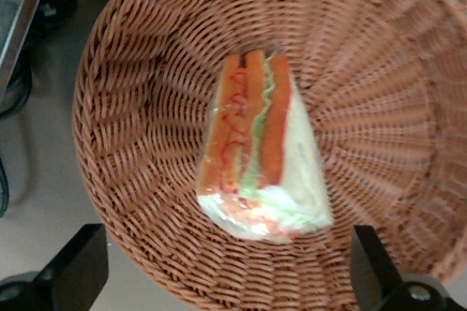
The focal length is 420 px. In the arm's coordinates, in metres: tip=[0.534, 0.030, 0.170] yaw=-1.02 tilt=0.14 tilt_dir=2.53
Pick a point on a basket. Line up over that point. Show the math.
Basket: pixel (421, 50)
Going straight down, the gripper lands at: (247, 189)
Gap right in the picture ~ 0.104 m
Gap up in the picture ~ 0.056 m
Picture right, in the arm's axes = (cos(yaw), sin(yaw)) = (cos(-1.02), sin(-1.02)) = (0.523, -0.852)
Picture up, in the arm's axes = (-sin(yaw), cos(yaw)) = (0.852, 0.523)
Move = gap right * picture right + gap up * picture up = 0.104 * (0.523, -0.852) + 0.056 * (0.852, 0.523) = (0.102, -0.059) m
New position = tip + move = (0.534, 0.030) + (0.102, -0.059) = (0.636, -0.029) m
Length of the move = sqrt(0.102**2 + (-0.059)**2) = 0.118 m
Lined up before moving (within 0.02 m)? 0.118 >= 0.02, so no
